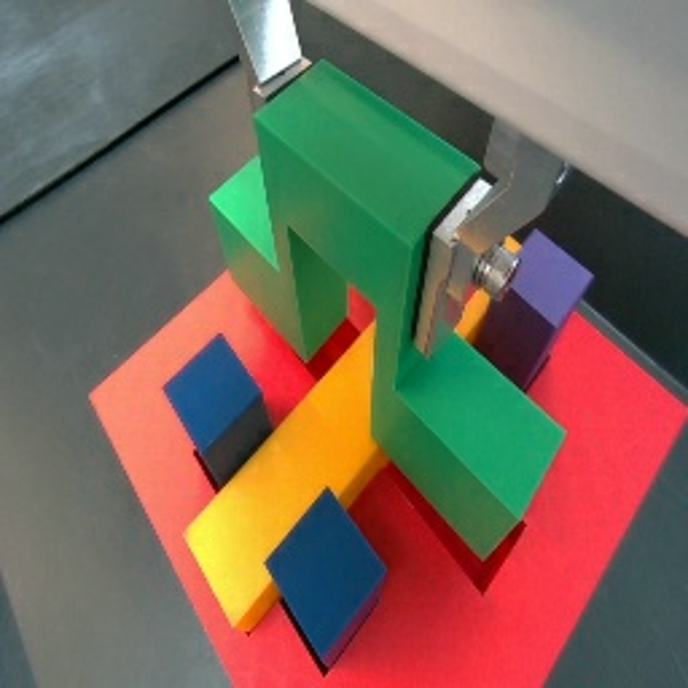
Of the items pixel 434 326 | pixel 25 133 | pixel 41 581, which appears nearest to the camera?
pixel 434 326

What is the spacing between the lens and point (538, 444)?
0.139 metres

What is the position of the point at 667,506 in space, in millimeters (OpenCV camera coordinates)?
(199, 73, 249)

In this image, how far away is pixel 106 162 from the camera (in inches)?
15.24

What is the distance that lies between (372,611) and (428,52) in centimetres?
16.4

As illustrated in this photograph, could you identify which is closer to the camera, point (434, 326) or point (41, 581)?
point (434, 326)

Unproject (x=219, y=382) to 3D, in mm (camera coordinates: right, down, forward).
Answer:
(-48, 12, 170)

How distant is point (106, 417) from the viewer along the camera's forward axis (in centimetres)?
22.7

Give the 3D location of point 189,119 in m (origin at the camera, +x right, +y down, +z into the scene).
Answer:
(-0.143, -0.164, 0.407)

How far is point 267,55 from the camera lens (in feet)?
0.438

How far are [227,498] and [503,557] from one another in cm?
13.2

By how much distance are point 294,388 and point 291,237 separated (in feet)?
0.297

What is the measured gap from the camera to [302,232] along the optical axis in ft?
0.461

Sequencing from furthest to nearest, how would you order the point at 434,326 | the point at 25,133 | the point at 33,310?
the point at 25,133 → the point at 33,310 → the point at 434,326

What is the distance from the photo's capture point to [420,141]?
4.68 inches

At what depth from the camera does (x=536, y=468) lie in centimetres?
13.6

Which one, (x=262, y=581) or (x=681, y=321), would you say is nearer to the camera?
(x=262, y=581)

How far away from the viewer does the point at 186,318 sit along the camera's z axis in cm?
25.1

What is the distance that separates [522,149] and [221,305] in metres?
0.201

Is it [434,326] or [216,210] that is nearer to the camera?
[434,326]

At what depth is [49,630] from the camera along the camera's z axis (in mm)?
235

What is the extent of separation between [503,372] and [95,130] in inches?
15.20

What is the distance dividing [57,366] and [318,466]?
0.231 m
